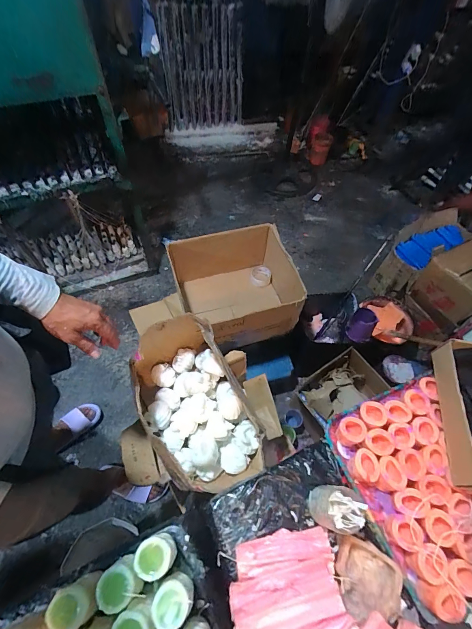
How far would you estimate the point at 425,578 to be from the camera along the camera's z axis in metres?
0.493

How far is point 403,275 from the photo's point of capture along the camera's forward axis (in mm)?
1453

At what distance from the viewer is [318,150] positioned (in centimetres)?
224.1

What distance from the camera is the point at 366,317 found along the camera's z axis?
1.092 meters

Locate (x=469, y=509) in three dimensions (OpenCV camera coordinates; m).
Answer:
(0.403, 0.336, 0.531)

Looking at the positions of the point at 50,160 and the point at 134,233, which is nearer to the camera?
the point at 50,160

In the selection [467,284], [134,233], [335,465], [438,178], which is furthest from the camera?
[438,178]

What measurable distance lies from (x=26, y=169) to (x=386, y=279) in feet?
5.356

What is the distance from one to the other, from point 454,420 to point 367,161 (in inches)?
88.97

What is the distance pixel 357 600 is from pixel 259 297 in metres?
0.897

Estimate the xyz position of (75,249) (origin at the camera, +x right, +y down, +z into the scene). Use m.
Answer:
(-0.809, -0.326, 1.553)

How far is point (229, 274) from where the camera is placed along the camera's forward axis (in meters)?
1.290

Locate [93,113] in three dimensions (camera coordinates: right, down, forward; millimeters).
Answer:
(-519, -730, 1119)

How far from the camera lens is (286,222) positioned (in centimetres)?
189.2

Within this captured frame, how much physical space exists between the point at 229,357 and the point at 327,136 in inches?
75.38

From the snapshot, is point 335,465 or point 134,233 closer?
point 335,465

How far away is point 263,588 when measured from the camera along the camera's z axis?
0.470 m

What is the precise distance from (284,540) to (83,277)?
1494mm

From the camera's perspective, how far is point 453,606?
1.529 feet

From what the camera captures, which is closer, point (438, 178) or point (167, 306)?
point (167, 306)

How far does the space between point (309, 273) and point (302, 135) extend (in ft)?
4.022

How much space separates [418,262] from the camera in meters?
1.401

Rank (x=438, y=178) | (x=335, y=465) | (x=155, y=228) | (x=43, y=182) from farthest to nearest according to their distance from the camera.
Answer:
(x=438, y=178), (x=155, y=228), (x=43, y=182), (x=335, y=465)
